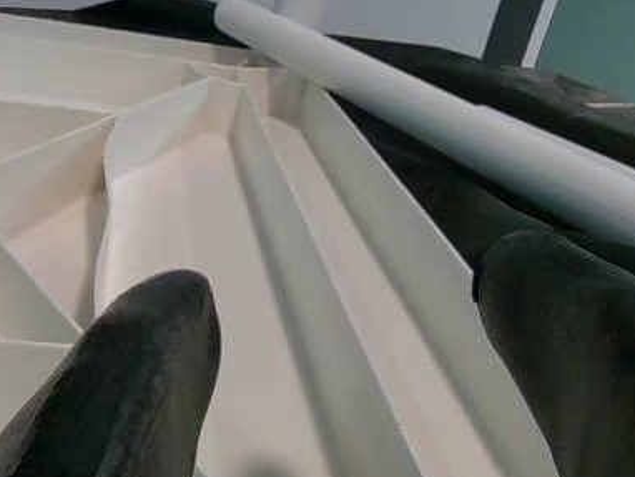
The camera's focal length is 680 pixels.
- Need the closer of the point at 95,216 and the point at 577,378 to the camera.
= point at 577,378
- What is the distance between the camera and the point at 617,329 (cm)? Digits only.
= 7.3
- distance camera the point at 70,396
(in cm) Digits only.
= 6.5
